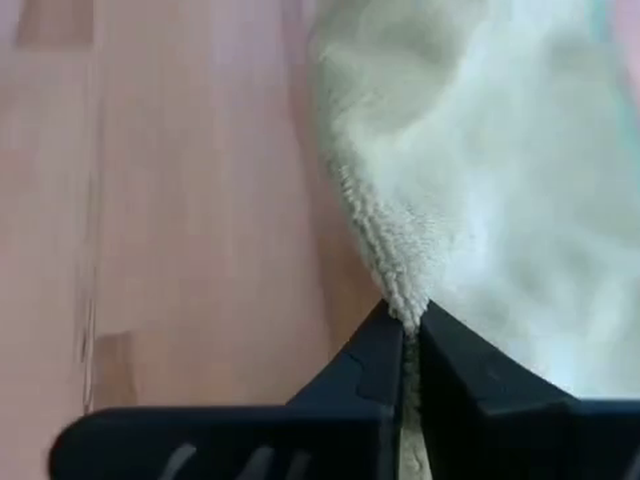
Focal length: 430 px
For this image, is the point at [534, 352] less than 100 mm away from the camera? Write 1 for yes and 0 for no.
0

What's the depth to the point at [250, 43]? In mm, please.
206 mm

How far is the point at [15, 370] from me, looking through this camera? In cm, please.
15.4 cm

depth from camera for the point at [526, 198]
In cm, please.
18.2 cm

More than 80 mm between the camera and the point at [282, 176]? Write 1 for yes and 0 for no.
1

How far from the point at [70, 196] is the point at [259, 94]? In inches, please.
3.4 in

